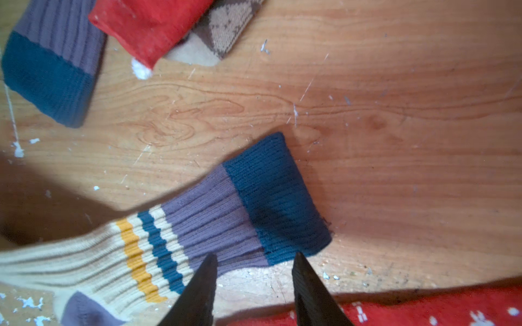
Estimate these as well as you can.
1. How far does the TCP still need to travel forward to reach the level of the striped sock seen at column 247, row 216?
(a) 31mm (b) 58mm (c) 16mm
(a) 31mm
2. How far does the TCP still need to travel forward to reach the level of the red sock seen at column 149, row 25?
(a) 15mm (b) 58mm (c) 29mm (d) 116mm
(b) 58mm
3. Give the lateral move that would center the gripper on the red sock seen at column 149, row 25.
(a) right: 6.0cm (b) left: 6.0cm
(b) left: 6.0cm
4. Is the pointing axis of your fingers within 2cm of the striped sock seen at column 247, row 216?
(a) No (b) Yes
(b) Yes
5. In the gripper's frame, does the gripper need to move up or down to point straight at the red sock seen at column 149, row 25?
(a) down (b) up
(b) up
